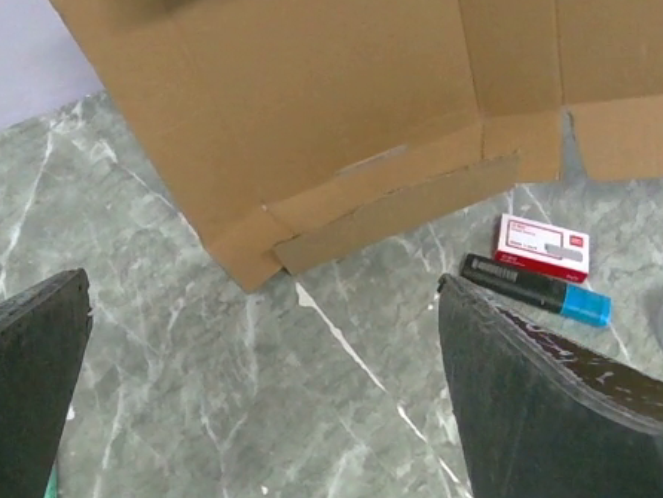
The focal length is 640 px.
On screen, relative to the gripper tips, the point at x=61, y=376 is lower.
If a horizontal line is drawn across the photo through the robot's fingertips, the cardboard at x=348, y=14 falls above it.
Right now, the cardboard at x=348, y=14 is 11.2 inches from the gripper tips.
